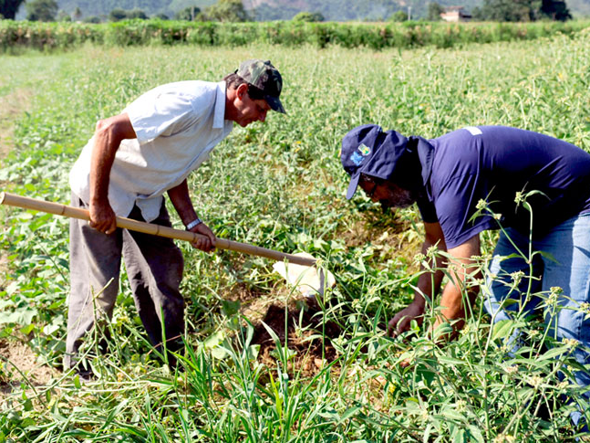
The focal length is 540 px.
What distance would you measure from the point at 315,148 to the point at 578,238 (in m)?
3.04

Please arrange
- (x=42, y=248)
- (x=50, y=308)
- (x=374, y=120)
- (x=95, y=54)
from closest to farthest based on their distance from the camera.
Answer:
1. (x=50, y=308)
2. (x=42, y=248)
3. (x=374, y=120)
4. (x=95, y=54)

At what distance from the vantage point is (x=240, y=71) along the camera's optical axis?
2.74 metres

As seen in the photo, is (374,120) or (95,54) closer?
(374,120)

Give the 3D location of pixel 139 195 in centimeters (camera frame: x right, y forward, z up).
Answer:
(-82, 292, 14)

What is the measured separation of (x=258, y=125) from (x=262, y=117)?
323 centimetres

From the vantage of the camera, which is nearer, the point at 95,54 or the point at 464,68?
the point at 464,68

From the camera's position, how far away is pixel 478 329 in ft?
6.03

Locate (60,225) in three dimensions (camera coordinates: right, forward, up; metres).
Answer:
(-1.78, 4.23, -0.03)

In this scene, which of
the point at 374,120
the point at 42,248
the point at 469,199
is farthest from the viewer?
the point at 374,120

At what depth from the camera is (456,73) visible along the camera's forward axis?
5.63 meters

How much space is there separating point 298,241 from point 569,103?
1984 mm

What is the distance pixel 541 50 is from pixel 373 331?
648cm

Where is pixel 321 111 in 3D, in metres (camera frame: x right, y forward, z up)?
(0.26, 5.09, 1.04)

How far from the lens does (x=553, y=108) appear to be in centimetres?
418

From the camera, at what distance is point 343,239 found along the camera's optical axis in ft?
12.8

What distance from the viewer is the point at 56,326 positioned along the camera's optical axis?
3148mm

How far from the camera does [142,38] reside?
22.5m

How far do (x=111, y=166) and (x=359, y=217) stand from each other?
6.52ft

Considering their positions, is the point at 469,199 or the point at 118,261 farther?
the point at 118,261

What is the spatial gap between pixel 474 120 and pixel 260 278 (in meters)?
2.10

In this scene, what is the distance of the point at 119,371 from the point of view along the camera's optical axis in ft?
8.64

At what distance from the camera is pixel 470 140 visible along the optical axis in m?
2.12
